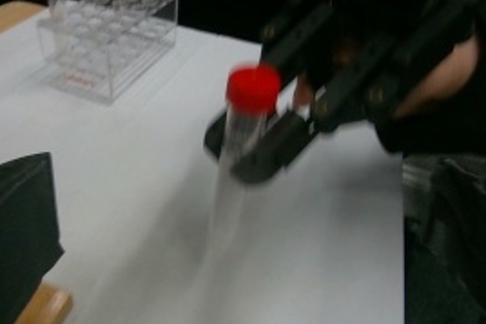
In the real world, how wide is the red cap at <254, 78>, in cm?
Best guess: 2.1 cm.
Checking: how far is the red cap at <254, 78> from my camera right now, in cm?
Around 15.9 cm.
